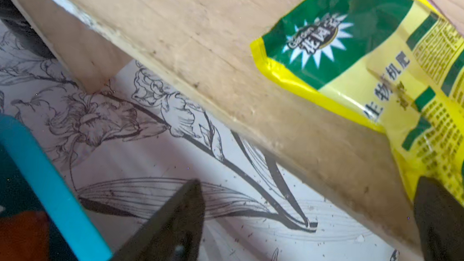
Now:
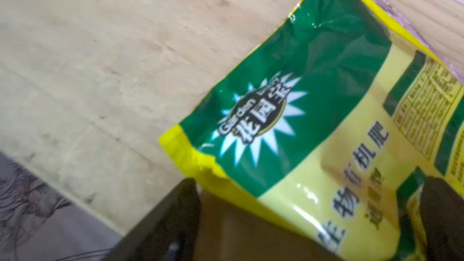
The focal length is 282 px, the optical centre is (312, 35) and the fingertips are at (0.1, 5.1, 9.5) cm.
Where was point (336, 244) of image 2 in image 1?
[377, 116]
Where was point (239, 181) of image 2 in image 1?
[304, 79]
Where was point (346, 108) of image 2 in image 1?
[381, 38]
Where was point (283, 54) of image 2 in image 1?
[329, 2]
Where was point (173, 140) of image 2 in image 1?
[257, 47]
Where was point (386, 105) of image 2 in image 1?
[408, 42]
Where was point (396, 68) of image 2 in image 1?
[416, 19]
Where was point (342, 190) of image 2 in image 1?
[381, 84]
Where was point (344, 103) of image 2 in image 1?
[379, 35]
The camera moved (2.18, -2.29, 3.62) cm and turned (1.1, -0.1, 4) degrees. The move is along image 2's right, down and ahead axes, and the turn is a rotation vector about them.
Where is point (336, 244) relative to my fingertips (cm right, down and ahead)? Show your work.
Match in image 1: (377, 116)
Lens distortion: small
Without the rotation = (377, 116) rotated by (-1.1, 0.1, -4) degrees = (384, 117)
Parallax in y = 117 - 244 = -127 px
Pixels from centre = 117 - 35 = 82 px
Depth = (focal length * move down - pixels from centre * move ahead) / parallax = (282 * (-2.29) - 82 * 3.62) / (-127) = (-645.78 - 296.84) / (-127) = -942.62 / (-127) = 7.4 cm
Right of the camera ~ 0.6 cm
Down from the camera ~ 5.2 cm
From the fingertips = (right, down, depth) - fingertips = (0.6, 5.2, 7.4) - (0.1, 5.1, 9.5) = (0.5, 0.1, -2.1) cm
Between the fingers? yes
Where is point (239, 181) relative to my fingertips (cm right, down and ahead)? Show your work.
Match in image 1: (304, 79)
Lens distortion: small
Without the rotation = (304, 79) rotated by (-1.1, 0.1, -4) degrees = (308, 85)
Parallax in y = 85 - 181 = -96 px
Pixels from centre = 85 - 35 = 50 px
Depth = (focal length * move down - pixels from centre * move ahead) / parallax = (282 * (-2.29) - 50 * 3.62) / (-96) = (-645.78 - 181) / (-96) = -826.78 / (-96) = 8.6 cm
Right of the camera ~ -2.3 cm
Down from the camera ~ 4.2 cm
From the fingertips = (right, down, depth) - fingertips = (-2.3, 4.2, 8.6) - (0.1, 5.1, 9.5) = (-2.4, -0.9, -0.9) cm
Between the fingers? maybe
